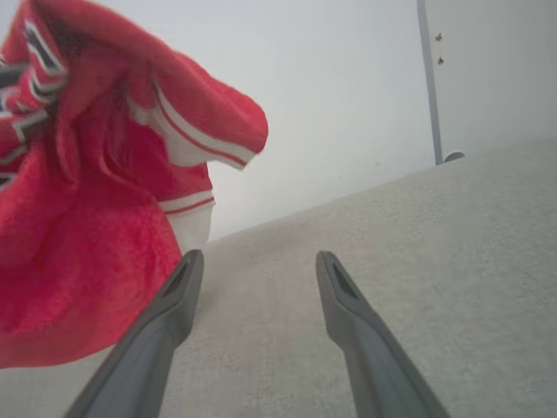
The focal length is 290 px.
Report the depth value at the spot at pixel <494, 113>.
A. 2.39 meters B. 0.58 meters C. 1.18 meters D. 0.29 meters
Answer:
B
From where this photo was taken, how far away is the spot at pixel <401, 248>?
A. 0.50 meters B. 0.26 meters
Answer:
B
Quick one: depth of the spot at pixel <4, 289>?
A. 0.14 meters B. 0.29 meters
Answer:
A
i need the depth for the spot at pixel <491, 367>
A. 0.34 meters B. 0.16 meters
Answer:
B
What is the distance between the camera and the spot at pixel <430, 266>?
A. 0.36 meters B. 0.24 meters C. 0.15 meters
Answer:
B
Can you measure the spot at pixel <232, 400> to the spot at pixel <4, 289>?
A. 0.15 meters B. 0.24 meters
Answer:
A
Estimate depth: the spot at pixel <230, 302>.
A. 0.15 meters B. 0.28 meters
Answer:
B
